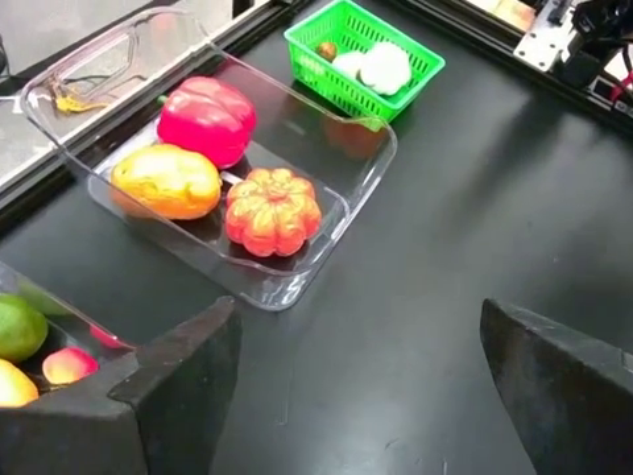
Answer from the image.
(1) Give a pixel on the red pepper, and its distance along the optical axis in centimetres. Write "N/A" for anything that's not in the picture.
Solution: (206, 119), 37.4 cm
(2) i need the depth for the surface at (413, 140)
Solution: 49.8 cm, roughly.
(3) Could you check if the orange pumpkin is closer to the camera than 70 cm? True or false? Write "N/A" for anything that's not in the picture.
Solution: true
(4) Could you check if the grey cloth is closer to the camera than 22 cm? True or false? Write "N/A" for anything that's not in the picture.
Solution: N/A
